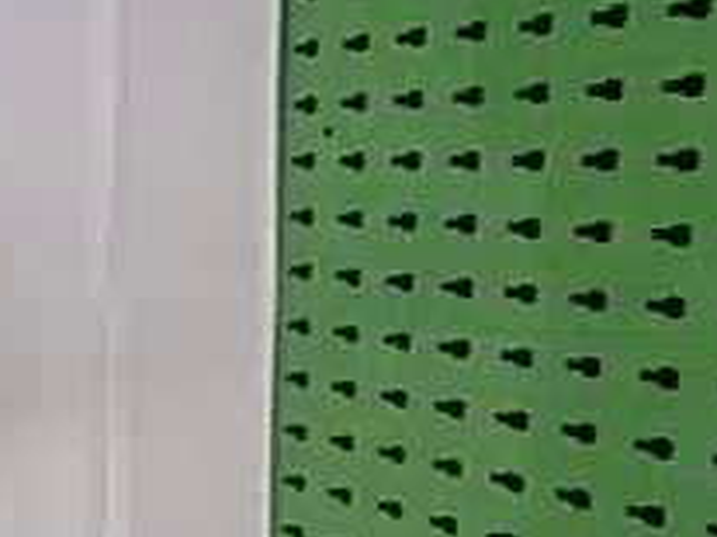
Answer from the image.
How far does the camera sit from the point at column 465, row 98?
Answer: Looks like 0.603 m.
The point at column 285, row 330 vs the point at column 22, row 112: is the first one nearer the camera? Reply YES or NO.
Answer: NO
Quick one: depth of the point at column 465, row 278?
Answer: Somewhere near 0.611 m.
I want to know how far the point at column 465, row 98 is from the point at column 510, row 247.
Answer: ~0.122 m
